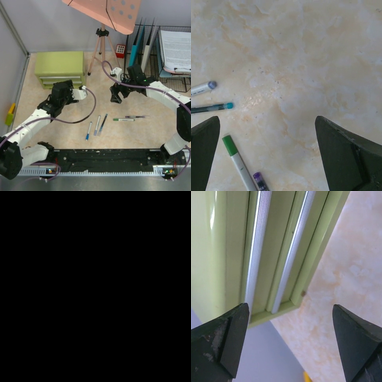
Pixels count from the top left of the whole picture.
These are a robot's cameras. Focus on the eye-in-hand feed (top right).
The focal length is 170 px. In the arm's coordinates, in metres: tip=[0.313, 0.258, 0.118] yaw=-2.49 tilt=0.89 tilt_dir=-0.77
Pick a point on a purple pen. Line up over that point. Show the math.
Purple pen: pixel (260, 181)
Spot straight below the gripper: (280, 111)
Offset right in the picture ≈ -0.029 m
Offset up in the picture ≈ -0.104 m
Picture right, in the arm's axes = (cos(yaw), sin(yaw)) = (cos(-2.49), sin(-2.49)) = (-0.795, -0.606)
Picture up, in the arm's axes = (-sin(yaw), cos(yaw)) = (0.606, -0.795)
Move = offset right × picture right + offset up × picture up = -0.029 × (-0.795, -0.606) + (-0.104) × (0.606, -0.795) = (-0.040, 0.100) m
Target = tip + move = (0.313, 0.258) + (-0.040, 0.100) = (0.273, 0.358) m
Distance to move = √((-0.040)² + 0.100²) = 0.108 m
Lined up before the move (within 0.02 m)? 0.108 ≥ 0.02, so no
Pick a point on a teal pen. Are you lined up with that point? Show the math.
Teal pen: pixel (192, 110)
Spot straight below the gripper: (280, 111)
Offset right in the picture ≈ -0.139 m
Offset up in the picture ≈ -0.001 m
Picture right, in the arm's axes = (cos(yaw), sin(yaw)) = (cos(-2.49), sin(-2.49)) = (-0.795, -0.606)
Picture up, in the arm's axes = (-sin(yaw), cos(yaw)) = (0.606, -0.795)
Move = offset right × picture right + offset up × picture up = -0.139 × (-0.795, -0.606) + (-0.001) × (0.606, -0.795) = (0.110, 0.085) m
Target = tip + move = (0.313, 0.258) + (0.110, 0.085) = (0.423, 0.343) m
Distance to move = √(0.110² + 0.085²) = 0.139 m
Lined up (within 0.02 m)? 0.139 ≥ 0.02, so no
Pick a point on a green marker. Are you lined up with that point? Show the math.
Green marker: pixel (236, 157)
Spot straight below the gripper: (280, 111)
Offset right in the picture ≈ -0.066 m
Offset up in the picture ≈ -0.070 m
Picture right, in the arm's axes = (cos(yaw), sin(yaw)) = (cos(-2.49), sin(-2.49)) = (-0.795, -0.606)
Picture up, in the arm's axes = (-sin(yaw), cos(yaw)) = (0.606, -0.795)
Move = offset right × picture right + offset up × picture up = -0.066 × (-0.795, -0.606) + (-0.070) × (0.606, -0.795) = (0.010, 0.096) m
Target = tip + move = (0.313, 0.258) + (0.010, 0.096) = (0.323, 0.354) m
Distance to move = √(0.010² + 0.096²) = 0.097 m
Lined up (within 0.02 m)? 0.097 ≥ 0.02, so no
